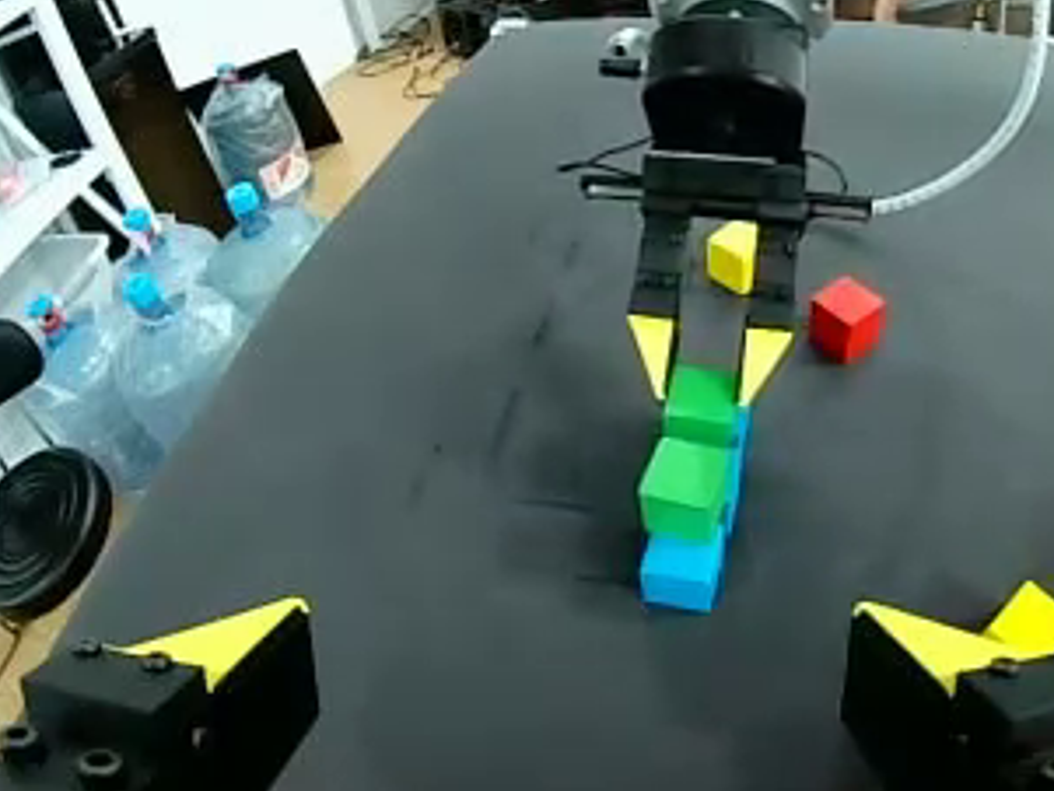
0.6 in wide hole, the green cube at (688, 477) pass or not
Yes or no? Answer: no
